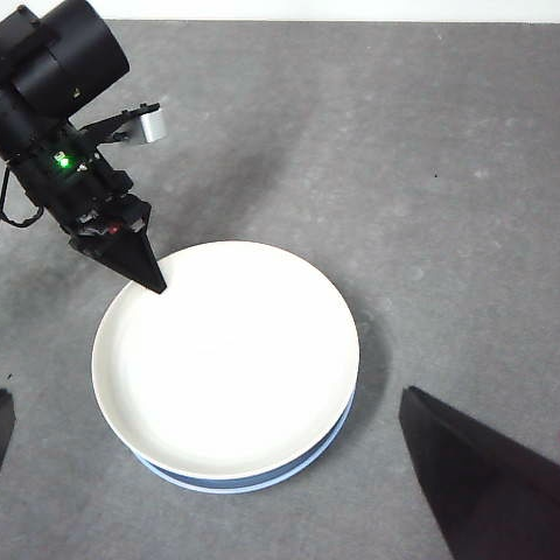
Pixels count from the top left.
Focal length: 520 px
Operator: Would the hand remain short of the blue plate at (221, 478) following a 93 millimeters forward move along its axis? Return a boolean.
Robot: true
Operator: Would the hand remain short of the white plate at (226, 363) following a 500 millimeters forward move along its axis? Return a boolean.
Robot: false
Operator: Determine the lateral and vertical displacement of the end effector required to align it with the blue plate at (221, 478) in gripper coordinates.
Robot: right: 9 millimeters, then down: 185 millimeters
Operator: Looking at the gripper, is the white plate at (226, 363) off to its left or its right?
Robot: right
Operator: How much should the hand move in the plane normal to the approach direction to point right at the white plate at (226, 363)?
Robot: right: 16 millimeters, then down: 148 millimeters
